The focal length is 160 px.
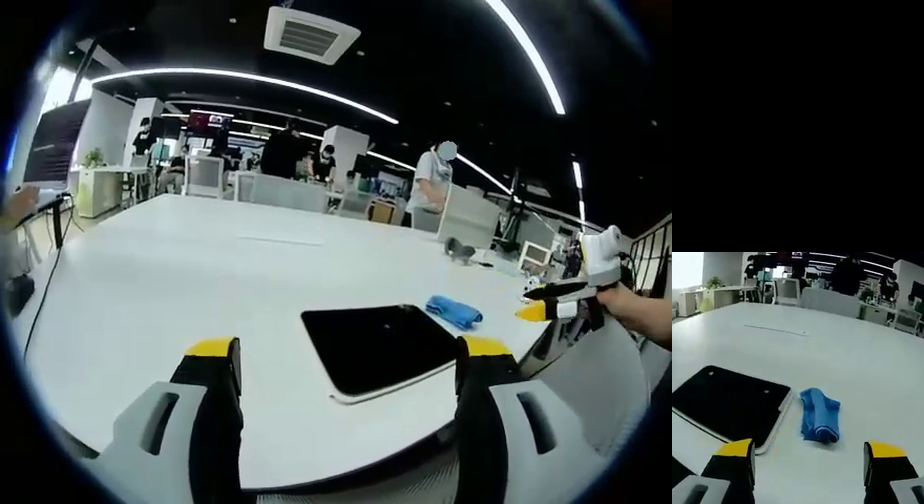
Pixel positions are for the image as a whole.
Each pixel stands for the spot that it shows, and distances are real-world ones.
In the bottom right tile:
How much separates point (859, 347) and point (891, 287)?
3.653m

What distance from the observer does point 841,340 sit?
24.76 inches

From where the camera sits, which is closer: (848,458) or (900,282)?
(848,458)

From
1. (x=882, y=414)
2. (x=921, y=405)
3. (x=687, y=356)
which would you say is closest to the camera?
(x=882, y=414)

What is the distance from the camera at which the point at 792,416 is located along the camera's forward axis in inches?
10.68

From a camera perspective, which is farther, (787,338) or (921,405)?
(787,338)

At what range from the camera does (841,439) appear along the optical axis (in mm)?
238

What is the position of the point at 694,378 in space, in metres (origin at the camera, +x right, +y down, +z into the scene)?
(-0.236, 0.004, 0.323)

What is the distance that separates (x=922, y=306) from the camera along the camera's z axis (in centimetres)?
261.9

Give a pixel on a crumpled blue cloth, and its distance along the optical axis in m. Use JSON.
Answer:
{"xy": [819, 415], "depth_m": 0.236}

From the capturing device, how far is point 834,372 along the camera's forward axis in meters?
0.410

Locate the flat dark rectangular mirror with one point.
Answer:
(729, 402)

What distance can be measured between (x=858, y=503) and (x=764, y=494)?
11.4 cm

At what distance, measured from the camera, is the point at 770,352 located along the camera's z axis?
1.565 ft

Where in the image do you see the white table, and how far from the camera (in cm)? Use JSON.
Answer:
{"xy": [854, 375], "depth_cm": 40.6}

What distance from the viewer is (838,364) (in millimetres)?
448

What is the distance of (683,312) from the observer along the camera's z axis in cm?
344.1

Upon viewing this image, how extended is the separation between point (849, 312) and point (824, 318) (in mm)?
338

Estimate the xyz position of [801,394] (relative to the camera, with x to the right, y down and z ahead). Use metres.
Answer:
(0.006, 0.030, 0.297)

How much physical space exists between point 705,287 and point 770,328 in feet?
14.808
